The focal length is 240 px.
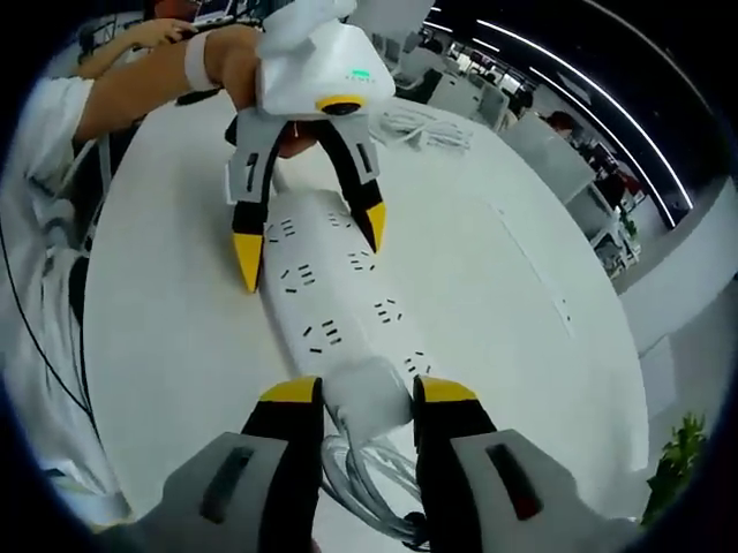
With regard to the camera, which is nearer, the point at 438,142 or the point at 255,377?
the point at 255,377

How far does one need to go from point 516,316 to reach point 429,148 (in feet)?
1.16

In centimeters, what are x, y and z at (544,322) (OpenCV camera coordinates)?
(25.3, 6.8, 27.9)

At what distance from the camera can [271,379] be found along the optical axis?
150 millimetres

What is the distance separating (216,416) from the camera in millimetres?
121

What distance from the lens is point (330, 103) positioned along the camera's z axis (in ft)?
0.35

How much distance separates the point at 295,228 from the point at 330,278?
53 millimetres

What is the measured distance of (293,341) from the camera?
15.4 cm

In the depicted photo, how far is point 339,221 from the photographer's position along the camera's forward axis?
203mm

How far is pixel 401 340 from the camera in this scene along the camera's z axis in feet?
0.54

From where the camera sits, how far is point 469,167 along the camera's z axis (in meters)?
0.45

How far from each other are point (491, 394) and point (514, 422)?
5.0 cm

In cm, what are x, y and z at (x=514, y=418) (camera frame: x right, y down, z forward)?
(15.3, 15.1, 18.8)

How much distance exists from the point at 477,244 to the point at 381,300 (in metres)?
0.20

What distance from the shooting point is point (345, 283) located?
0.17 m

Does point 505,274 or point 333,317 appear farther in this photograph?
point 505,274

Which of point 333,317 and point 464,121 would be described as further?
point 464,121

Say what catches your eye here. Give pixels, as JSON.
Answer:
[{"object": "charger", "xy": [367, 398]}]
